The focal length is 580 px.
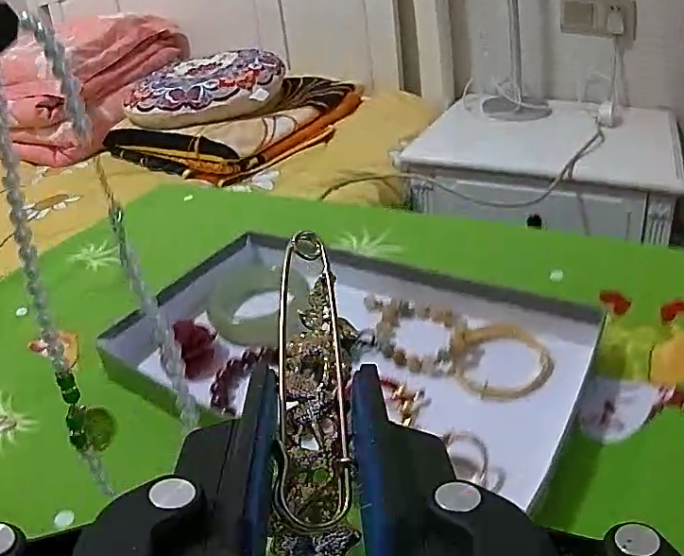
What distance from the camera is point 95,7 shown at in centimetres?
169.5

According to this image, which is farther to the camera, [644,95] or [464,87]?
[464,87]

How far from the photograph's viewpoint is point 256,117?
1.19 m

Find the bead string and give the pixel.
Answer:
(20, 204)

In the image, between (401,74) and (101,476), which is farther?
(401,74)

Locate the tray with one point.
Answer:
[566, 412]

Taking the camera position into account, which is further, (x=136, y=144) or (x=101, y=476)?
(x=136, y=144)

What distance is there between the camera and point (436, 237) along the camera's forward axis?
498mm

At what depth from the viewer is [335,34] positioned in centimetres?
139.2

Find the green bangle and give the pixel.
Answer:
(256, 304)

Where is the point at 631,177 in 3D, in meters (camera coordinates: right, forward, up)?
(0.493, 0.892, 0.163)

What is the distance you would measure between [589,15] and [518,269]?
972 millimetres

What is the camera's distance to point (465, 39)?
4.217 feet

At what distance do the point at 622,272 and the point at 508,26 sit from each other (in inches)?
39.18

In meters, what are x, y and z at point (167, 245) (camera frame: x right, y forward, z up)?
(-0.168, 0.545, 0.031)

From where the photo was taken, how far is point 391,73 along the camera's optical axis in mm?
1381

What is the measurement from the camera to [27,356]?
415 millimetres

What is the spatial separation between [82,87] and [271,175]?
63.1cm

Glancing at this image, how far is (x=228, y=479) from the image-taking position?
78mm

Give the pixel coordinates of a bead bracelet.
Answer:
(415, 327)

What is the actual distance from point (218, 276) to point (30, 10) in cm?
202.8
